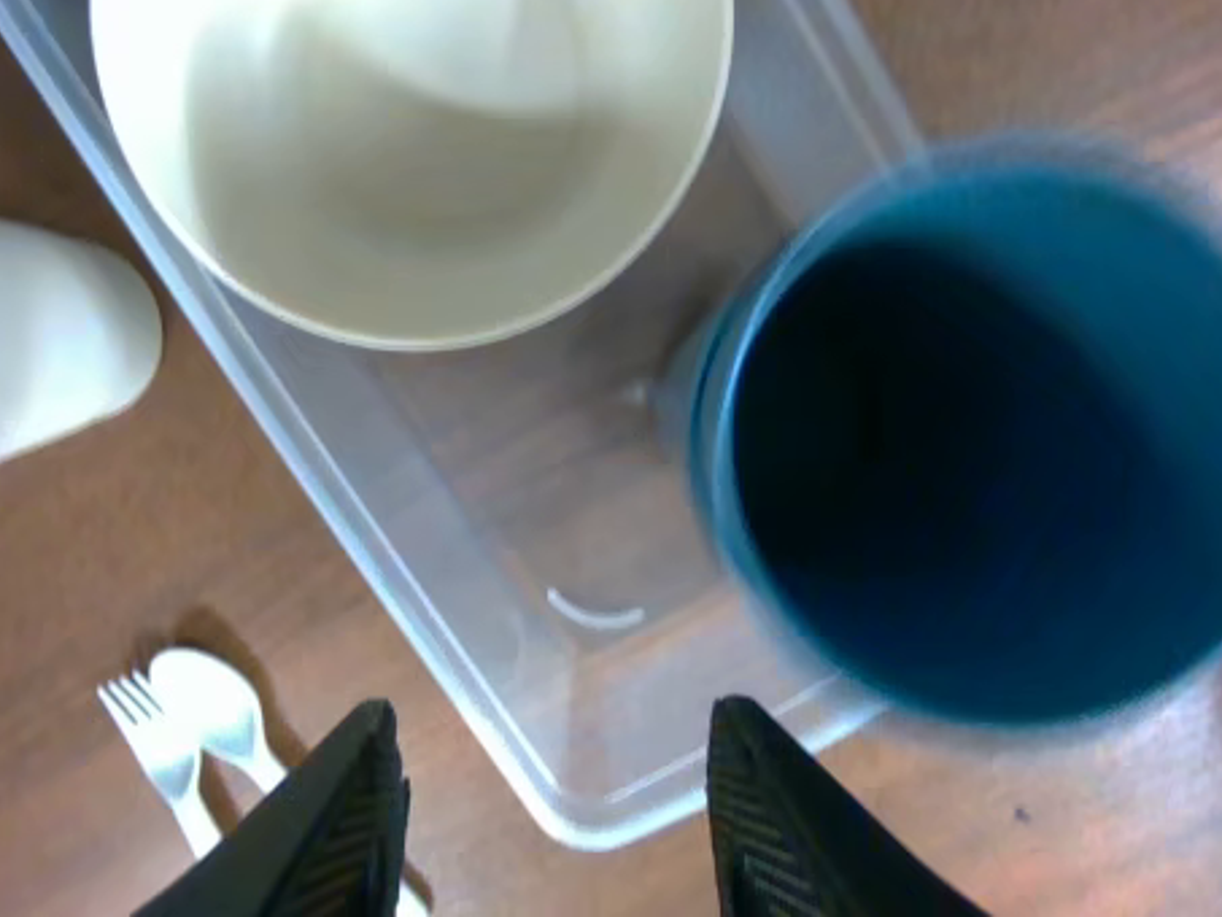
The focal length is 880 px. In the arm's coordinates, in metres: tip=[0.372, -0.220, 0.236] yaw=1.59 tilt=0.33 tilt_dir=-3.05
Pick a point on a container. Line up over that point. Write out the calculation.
Container: pixel (481, 462)
Where the gripper would land: (577, 440)
Offset right in the image ≈ -0.036 m
Offset up in the image ≈ -0.009 m
Image right, in the arm's axes = (cos(yaw), sin(yaw)) = (cos(1.59), sin(1.59)) = (-0.019, 1.000)
Image up, in the arm's axes = (-sin(yaw), cos(yaw)) = (-1.000, -0.019)
Move = offset right × image right + offset up × image up = -0.036 × (-0.019, 1.000) + (-0.009) × (-1.000, -0.019) = (0.010, -0.036) m
Target = tip + move = (0.372, -0.220) + (0.010, -0.036) = (0.382, -0.256) m
Distance to move = √(0.010² + (-0.036)²) = 0.037 m
Lined up before moving (within 0.02 m)? 0.037 ≥ 0.02, so no
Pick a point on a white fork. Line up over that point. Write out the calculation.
White fork: pixel (163, 743)
Where the gripper would land: (577, 440)
Offset right in the image ≈ -0.167 m
Offset up in the image ≈ -0.127 m
Image right, in the arm's axes = (cos(yaw), sin(yaw)) = (cos(1.59), sin(1.59)) = (-0.019, 1.000)
Image up, in the arm's axes = (-sin(yaw), cos(yaw)) = (-1.000, -0.019)
Move = offset right × image right + offset up × image up = -0.167 × (-0.019, 1.000) + (-0.127) × (-1.000, -0.019) = (0.130, -0.165) m
Target = tip + move = (0.372, -0.220) + (0.130, -0.165) = (0.502, -0.385) m
Distance to move = √(0.130² + (-0.165)²) = 0.210 m
Lined up before moving (within 0.02 m)? 0.210 ≥ 0.02, so no
